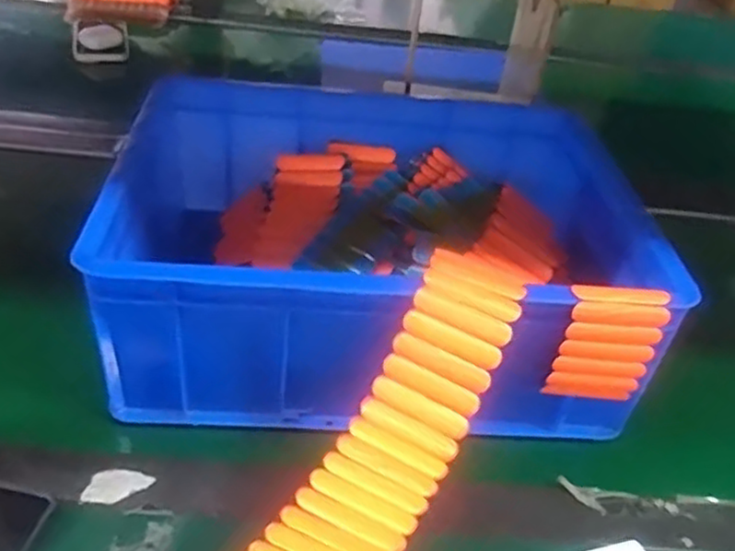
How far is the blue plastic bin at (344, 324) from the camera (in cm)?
60.0
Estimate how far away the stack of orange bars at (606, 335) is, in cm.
47.8
